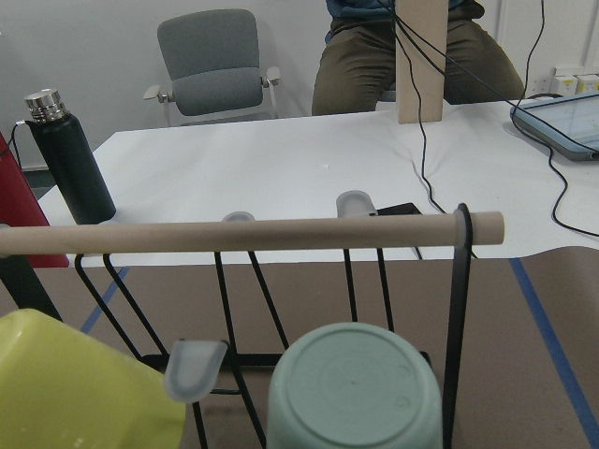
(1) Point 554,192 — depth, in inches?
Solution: ~26.9 in
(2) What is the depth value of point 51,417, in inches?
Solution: ~6.5 in
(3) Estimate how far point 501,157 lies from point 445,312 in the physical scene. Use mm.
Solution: ~530 mm
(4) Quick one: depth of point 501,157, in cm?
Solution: ~79.6 cm
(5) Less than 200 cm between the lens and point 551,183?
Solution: Yes
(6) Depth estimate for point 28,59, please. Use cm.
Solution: ~226.9 cm
